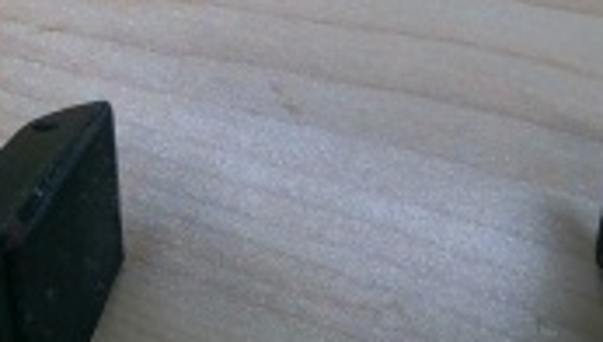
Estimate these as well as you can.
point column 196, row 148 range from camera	11 cm
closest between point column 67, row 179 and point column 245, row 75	Point column 67, row 179
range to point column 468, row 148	11 cm
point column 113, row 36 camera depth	12 cm
